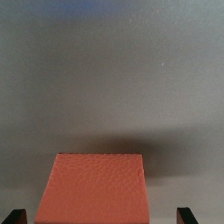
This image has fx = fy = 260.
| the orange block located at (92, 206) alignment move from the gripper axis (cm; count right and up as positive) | -0.4, 1.8 |
